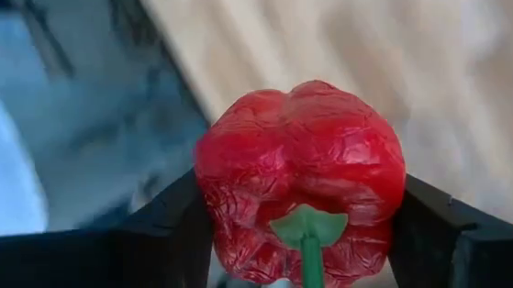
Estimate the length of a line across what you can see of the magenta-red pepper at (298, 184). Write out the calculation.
Actual span: about 5.4 cm
Opposite edges: (198, 184), (404, 184)
Span in pixels = 404 - 198 = 206 px
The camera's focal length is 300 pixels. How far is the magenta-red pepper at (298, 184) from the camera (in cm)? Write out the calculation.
Depth = focal length * actual span / span in pixels = 300 * 5.4 / 206 = 7.9 cm
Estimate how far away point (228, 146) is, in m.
0.08
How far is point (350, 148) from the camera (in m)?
0.07
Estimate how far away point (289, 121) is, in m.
0.08
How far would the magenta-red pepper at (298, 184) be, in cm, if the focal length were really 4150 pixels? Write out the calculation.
Depth = focal length * actual span / span in pixels = 4150 * 5.4 / 206 = 108.8 cm
